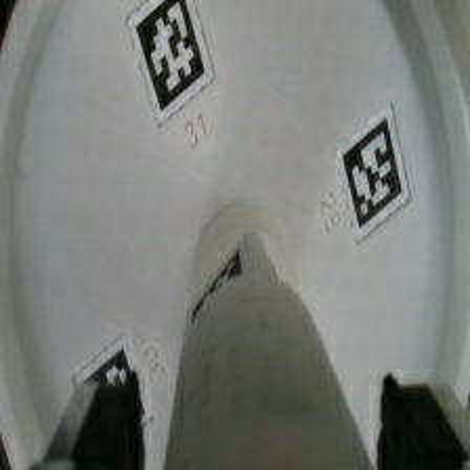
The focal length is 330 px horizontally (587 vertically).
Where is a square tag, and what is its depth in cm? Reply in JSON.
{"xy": [370, 166], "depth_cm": 14.0}
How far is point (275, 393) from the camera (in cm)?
5.7
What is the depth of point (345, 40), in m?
0.132
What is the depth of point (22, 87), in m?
0.119
